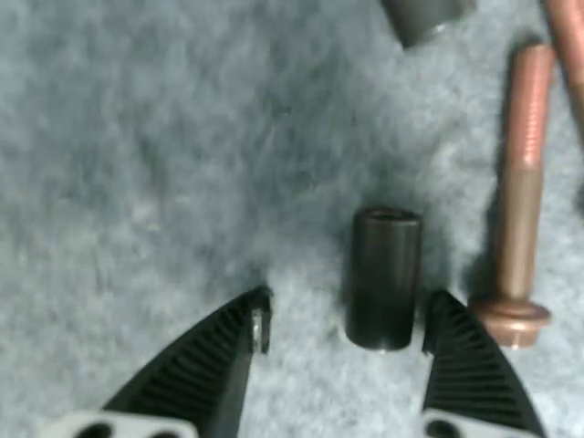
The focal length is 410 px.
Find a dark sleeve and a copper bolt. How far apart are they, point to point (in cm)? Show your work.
Dark sleeve: at (383, 278), depth ≈ 10.1 cm
Copper bolt: at (519, 202), depth ≈ 10.2 cm
Difference across the image ≈ 3.8 cm
Depth difference = 10.2 - 10.1 = 0.1 cm
Straight-line distance = √(difference across the image² + depth difference²) = √(3.8² + 0.1²) = 3.8 cm
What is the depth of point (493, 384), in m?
0.085
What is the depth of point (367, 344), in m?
0.105
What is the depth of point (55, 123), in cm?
10.3
